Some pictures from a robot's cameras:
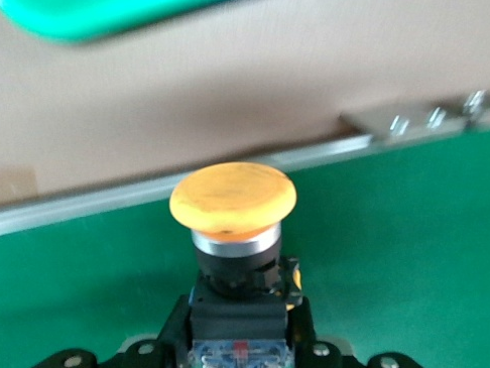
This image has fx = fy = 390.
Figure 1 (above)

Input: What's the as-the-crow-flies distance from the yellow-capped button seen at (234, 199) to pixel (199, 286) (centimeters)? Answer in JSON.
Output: {"estimate_cm": 3.6}
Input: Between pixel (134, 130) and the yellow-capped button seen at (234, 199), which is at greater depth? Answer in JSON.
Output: {"estimate": "pixel (134, 130)"}
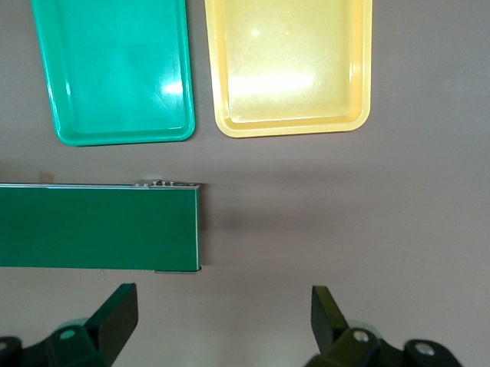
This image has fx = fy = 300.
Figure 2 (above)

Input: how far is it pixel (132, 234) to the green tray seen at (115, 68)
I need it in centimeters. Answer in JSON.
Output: {"estimate_cm": 29.5}
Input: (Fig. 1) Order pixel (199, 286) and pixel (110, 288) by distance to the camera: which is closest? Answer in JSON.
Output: {"estimate": "pixel (199, 286)"}
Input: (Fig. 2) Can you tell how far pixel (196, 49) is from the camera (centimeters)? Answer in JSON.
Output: {"estimate_cm": 51.5}
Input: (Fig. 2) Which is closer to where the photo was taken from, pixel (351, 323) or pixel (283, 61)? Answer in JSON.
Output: {"estimate": "pixel (283, 61)"}
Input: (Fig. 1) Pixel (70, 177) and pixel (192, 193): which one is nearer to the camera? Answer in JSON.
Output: {"estimate": "pixel (192, 193)"}
